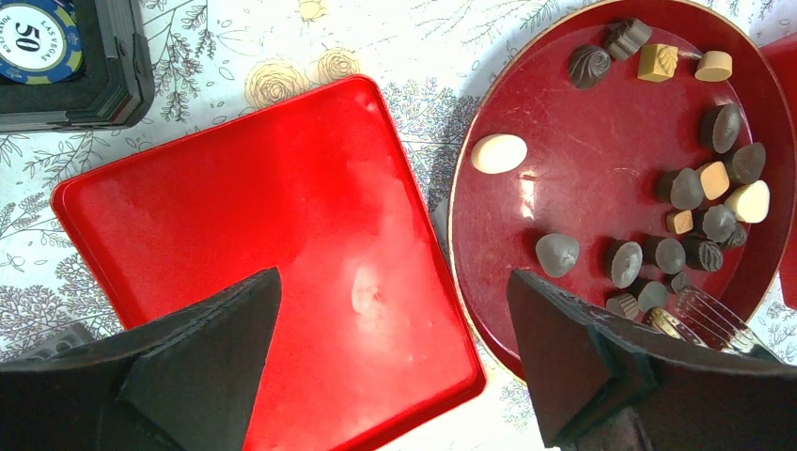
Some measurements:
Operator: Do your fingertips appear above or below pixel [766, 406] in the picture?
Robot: Above
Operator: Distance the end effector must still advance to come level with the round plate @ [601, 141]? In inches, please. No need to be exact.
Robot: 7 inches
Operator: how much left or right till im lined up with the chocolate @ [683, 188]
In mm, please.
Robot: Right by 219 millimeters
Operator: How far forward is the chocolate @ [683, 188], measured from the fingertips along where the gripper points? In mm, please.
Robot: 140 millimeters
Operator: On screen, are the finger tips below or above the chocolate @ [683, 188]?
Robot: Below
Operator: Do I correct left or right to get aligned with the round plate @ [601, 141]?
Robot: Right
